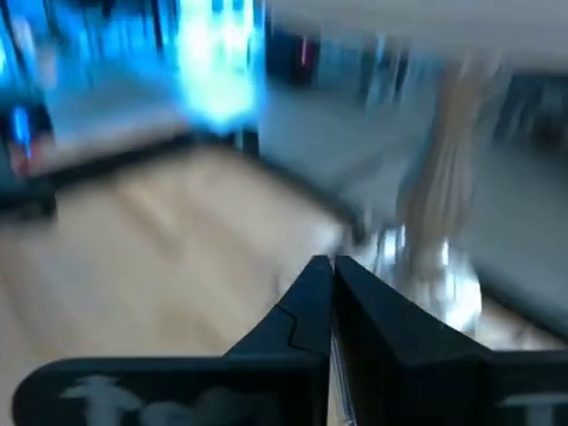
Camera distance of the point at (510, 312)?
That's 382 mm.
Could you estimate how much farther the point at (81, 20) is from the camera than the point at (205, 212)?
Roughly 2933 mm farther from the camera.
Estimate, in the real 3D scene, the distance from the point at (207, 205) to the point at (47, 311).
218 mm or so.
What is the distance between the point at (510, 312) and the point at (81, 20), measured point to point?
Roughly 4089 mm.
Length of the straight line joining the point at (43, 285) and the point at (169, 234)?
Just about 137 mm.
How do the point at (43, 285) and the point at (169, 234) compare, which is closer to the camera?
The point at (43, 285), I think.
Estimate depth: the point at (47, 311).
I'd say 372 mm.
From this vantage point, how far off is the point at (207, 205)?
It's roughly 521 mm from the lens.
